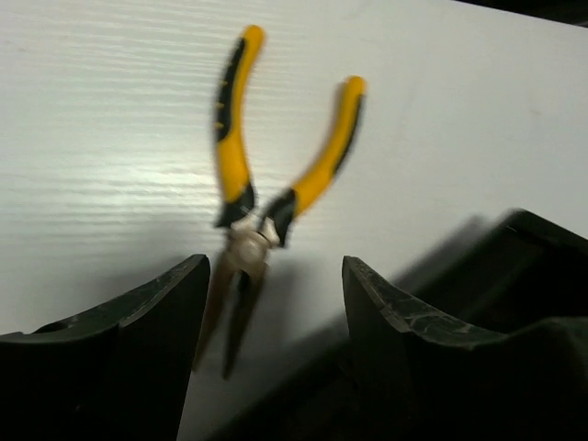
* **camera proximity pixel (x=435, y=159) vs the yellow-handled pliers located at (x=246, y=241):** yellow-handled pliers located at (x=246, y=241)
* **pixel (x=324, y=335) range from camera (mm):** 193
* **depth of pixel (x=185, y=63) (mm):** 172
